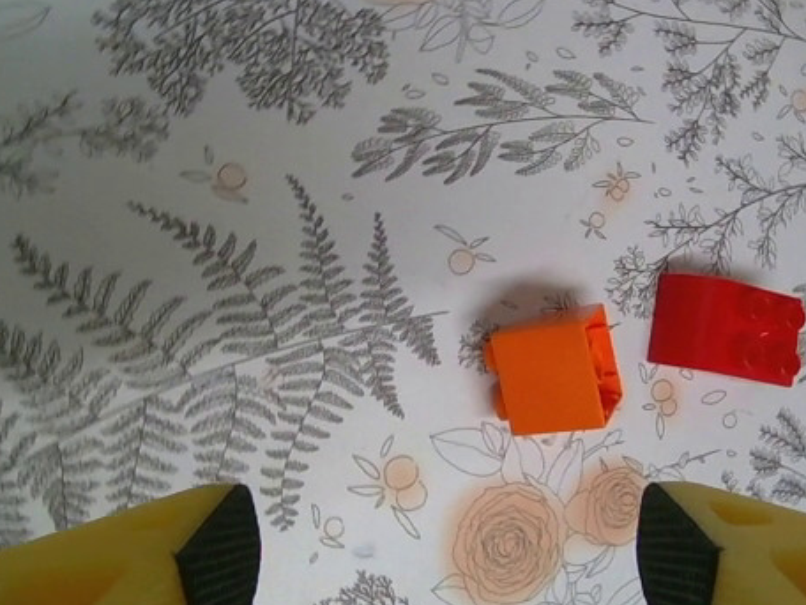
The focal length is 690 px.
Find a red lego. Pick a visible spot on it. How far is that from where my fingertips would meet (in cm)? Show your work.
Where the fingertips would meet: at (448, 515), depth ≈ 9.4 cm
Red lego: at (718, 324), depth ≈ 22.8 cm
Forward = object depth - fingertip depth = 22.8 - 9.4 = 13.4 cm
Right of the fingertips ≈ 9.2 cm
Down from the fingertips ≈ -1.4 cm
Total distance = √(forward² + right² + down²) = √(13.4² + 9.2² + (-1.4)²) = 16.3 cm
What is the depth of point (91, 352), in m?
0.18
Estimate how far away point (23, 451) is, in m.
0.17
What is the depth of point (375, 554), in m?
0.20
